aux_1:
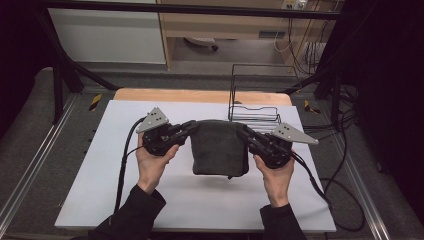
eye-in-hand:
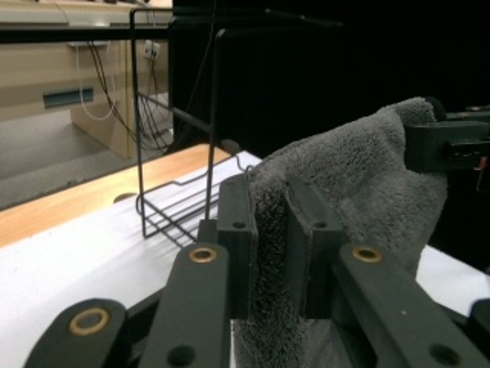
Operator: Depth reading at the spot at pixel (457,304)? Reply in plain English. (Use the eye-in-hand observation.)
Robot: The z-distance from the camera to the spot at pixel (457,304) is 407 mm.
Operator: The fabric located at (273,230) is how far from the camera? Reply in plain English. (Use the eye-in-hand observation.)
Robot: The distance between the lens and the fabric located at (273,230) is 98 mm.
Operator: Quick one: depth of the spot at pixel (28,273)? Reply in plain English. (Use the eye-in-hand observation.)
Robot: Judging by eye, the spot at pixel (28,273) is 345 mm from the camera.
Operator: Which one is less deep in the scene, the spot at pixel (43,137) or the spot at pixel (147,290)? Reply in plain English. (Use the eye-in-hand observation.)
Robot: Weighing the spot at pixel (43,137) against the spot at pixel (147,290) for camera distance, the nearer is the spot at pixel (147,290).
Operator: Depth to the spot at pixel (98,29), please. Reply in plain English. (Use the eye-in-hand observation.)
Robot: The distance between the lens and the spot at pixel (98,29) is 1030 mm.
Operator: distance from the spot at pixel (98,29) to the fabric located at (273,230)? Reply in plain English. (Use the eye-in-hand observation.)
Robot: The distance separating the spot at pixel (98,29) and the fabric located at (273,230) is roughly 1159 mm.
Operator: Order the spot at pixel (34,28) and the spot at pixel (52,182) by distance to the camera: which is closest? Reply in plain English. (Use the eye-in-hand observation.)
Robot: Of the spot at pixel (52,182) and the spot at pixel (34,28), the one nearer the lens is the spot at pixel (34,28).
